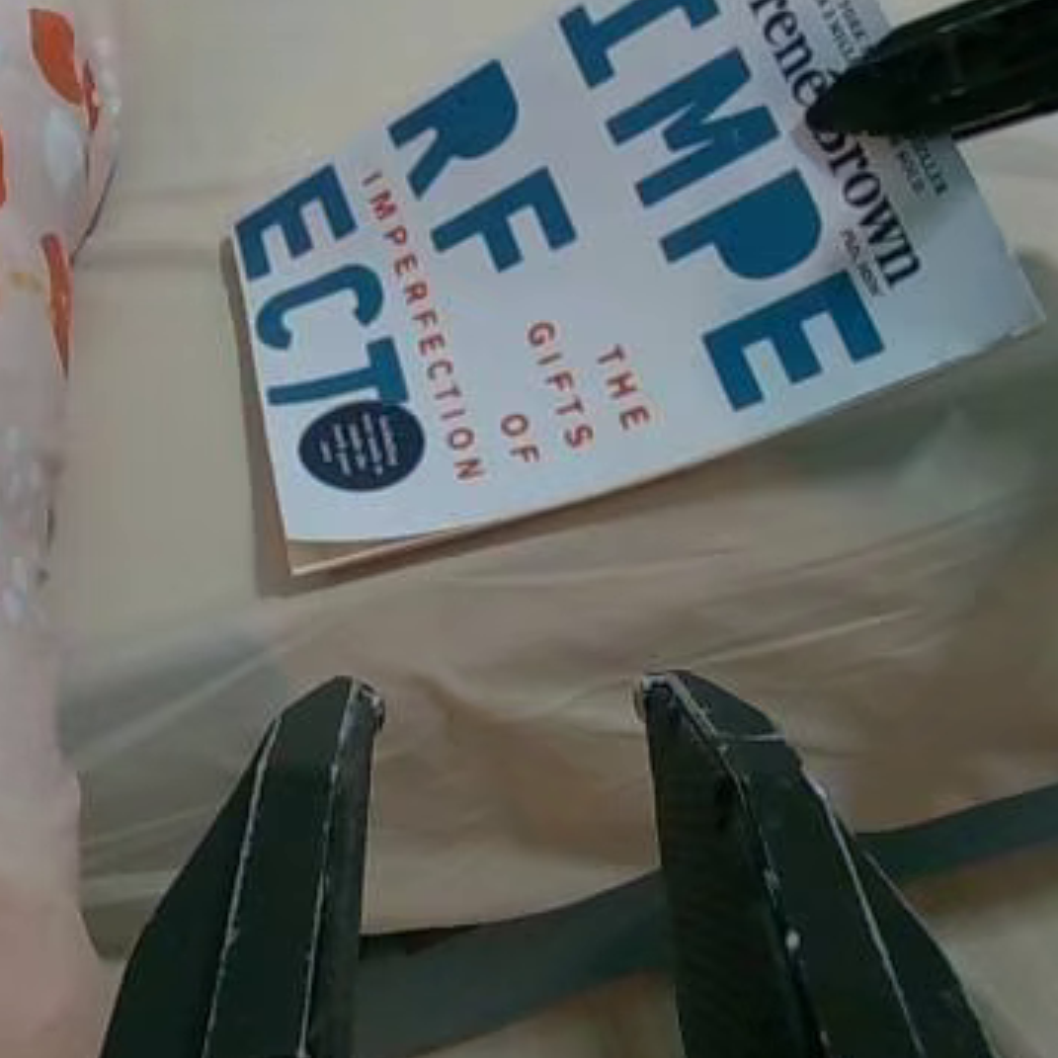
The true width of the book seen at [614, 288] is 17.9 cm.
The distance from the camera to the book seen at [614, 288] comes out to 34.1 cm.
